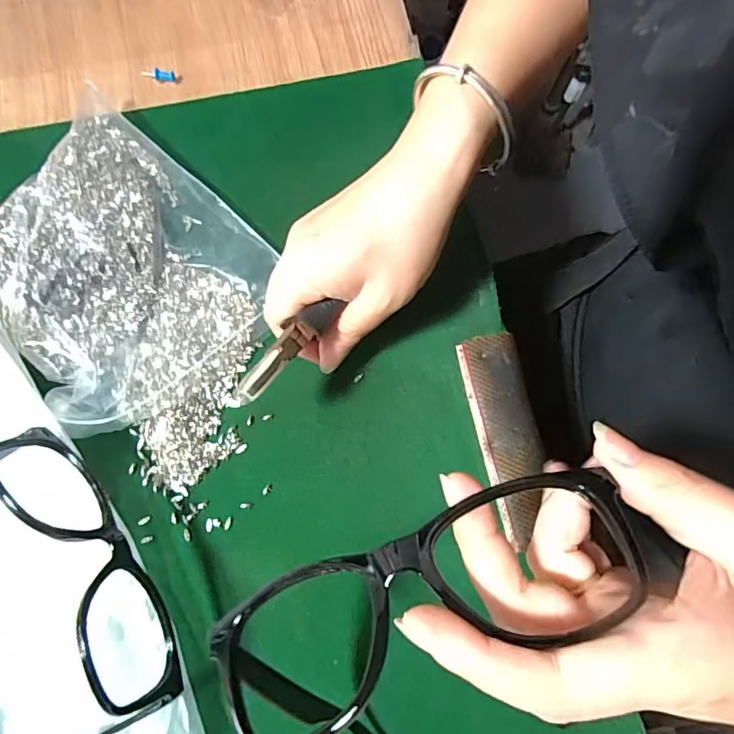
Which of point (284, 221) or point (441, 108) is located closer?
point (441, 108)

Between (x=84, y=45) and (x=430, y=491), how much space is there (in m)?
0.383

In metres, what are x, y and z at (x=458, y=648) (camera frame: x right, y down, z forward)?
(0.023, 0.073, 0.129)

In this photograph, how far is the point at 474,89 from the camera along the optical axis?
228 millimetres

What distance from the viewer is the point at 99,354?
0.926 feet

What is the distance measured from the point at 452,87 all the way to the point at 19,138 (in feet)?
0.948

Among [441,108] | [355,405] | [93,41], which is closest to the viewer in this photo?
[441,108]

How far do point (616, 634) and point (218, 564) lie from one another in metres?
0.199

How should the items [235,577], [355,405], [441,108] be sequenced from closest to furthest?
[441,108]
[235,577]
[355,405]

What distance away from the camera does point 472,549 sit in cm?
15.7

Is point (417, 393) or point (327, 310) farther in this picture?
point (417, 393)

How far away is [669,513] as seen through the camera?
0.153m

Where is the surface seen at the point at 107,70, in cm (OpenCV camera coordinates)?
(-17.9, -20.3, 35.1)

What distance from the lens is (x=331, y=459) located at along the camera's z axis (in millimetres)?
284

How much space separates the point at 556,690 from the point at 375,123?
328mm

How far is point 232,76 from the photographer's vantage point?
350 mm

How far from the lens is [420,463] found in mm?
285

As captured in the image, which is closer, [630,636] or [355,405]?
[630,636]

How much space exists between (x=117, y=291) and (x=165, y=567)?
157 mm

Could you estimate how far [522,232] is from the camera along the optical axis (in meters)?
0.517

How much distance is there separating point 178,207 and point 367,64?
16.0 cm

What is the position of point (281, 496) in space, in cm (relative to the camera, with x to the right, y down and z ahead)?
(-4.8, 7.2, 27.6)

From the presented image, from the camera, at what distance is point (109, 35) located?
0.358m
